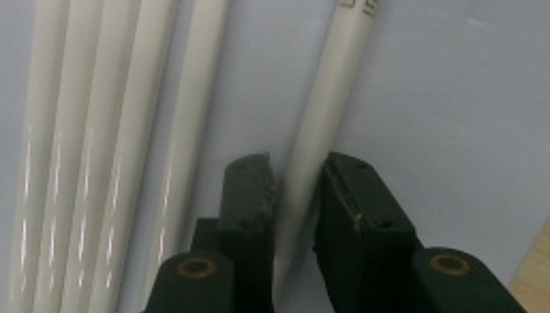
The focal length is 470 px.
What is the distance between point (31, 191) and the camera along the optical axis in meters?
0.104

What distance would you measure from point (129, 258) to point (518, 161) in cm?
9.3

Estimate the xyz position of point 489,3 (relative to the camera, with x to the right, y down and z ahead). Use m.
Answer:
(0.045, -0.033, 0.101)

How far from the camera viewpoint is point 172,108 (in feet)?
0.335

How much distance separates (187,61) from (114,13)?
1.7 cm

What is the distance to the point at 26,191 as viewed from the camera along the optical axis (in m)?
0.104

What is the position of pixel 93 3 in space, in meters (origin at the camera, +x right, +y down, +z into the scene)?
(-0.037, -0.031, 0.093)

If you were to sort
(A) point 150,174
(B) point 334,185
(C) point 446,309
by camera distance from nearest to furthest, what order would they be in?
1. (C) point 446,309
2. (B) point 334,185
3. (A) point 150,174

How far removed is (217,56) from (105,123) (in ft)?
0.093

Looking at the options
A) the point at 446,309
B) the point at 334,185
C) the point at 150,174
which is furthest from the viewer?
the point at 150,174

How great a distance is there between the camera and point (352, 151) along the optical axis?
107mm

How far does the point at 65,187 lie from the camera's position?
0.339 feet

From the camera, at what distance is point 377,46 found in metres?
0.102

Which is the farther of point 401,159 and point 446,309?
point 401,159

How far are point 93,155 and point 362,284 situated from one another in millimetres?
64

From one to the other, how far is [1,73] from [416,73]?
0.305 feet

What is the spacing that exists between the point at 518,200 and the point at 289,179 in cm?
5.6

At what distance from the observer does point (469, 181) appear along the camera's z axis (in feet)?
0.357

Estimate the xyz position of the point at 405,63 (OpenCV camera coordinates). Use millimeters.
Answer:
(28, -20, 103)

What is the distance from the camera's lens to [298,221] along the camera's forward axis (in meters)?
0.093

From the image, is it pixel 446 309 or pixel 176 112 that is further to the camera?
pixel 176 112

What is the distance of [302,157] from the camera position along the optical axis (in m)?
0.105

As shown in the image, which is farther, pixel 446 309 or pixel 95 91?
pixel 95 91
